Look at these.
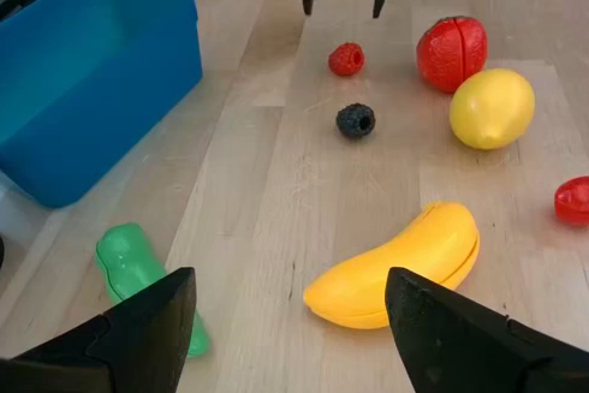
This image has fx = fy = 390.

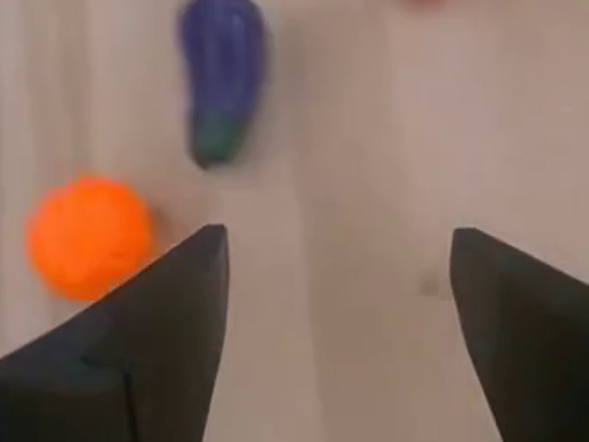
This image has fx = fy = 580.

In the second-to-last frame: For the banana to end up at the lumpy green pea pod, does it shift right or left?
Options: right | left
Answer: left
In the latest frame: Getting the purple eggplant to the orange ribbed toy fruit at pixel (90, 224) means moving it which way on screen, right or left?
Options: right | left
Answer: left
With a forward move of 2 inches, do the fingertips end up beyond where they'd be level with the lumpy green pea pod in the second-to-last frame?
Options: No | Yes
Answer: No
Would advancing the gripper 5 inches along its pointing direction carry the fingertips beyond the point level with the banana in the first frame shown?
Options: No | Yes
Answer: Yes
